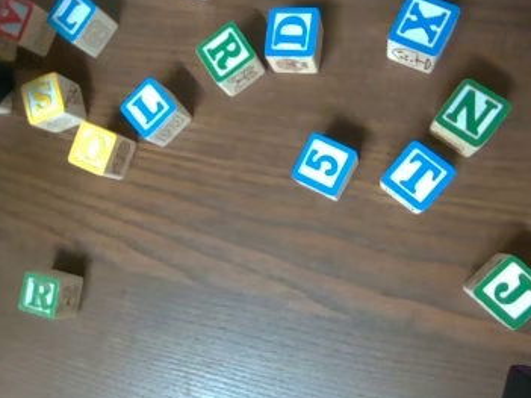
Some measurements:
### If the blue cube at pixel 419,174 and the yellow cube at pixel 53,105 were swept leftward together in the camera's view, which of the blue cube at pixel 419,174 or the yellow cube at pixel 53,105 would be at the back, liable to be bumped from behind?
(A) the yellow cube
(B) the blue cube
B

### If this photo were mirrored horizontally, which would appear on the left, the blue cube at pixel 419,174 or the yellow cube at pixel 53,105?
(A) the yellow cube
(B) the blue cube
B

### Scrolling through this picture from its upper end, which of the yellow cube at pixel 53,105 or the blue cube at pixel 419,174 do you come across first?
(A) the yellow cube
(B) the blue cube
A

